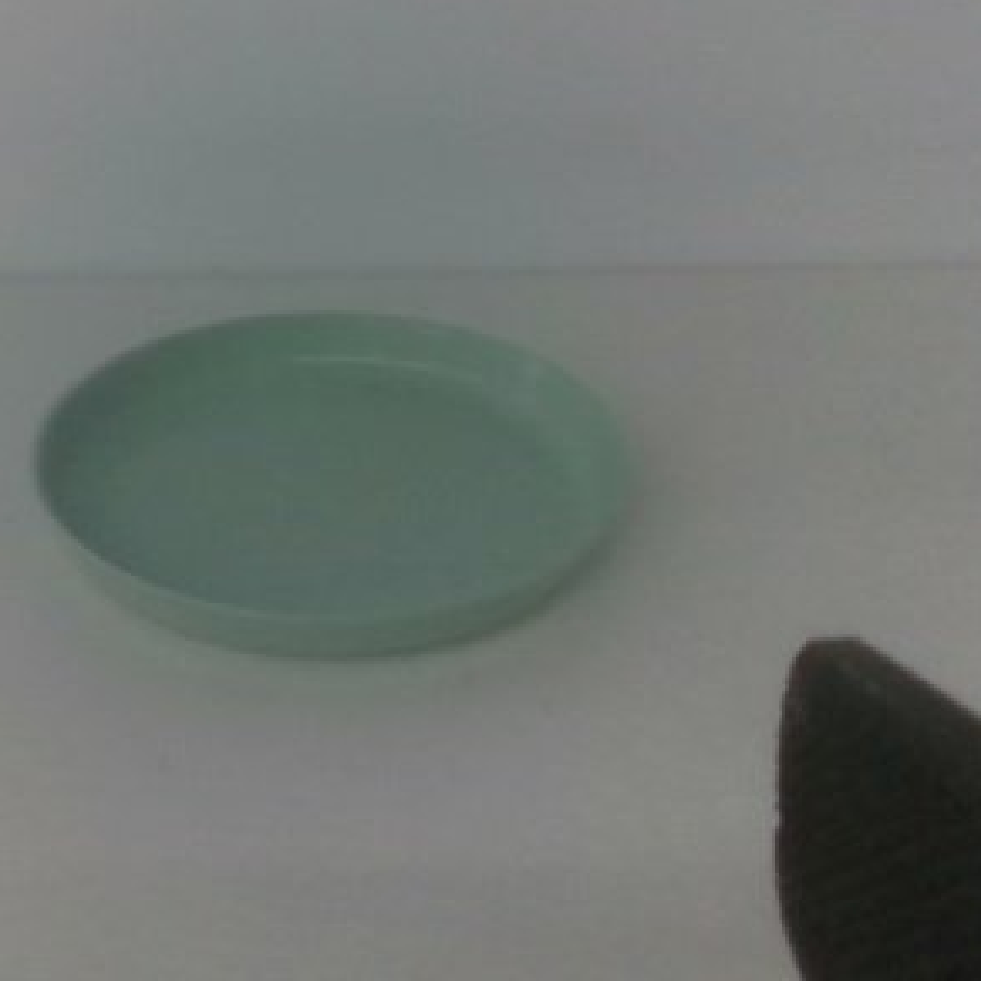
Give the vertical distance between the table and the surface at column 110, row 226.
2.3 centimetres
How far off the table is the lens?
25.8 centimetres
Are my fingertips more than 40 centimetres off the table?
No
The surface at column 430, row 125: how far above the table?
6.4 centimetres
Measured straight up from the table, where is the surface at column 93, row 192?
3.8 centimetres
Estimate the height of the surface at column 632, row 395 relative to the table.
0.0 centimetres
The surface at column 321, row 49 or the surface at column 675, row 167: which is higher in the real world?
The surface at column 321, row 49
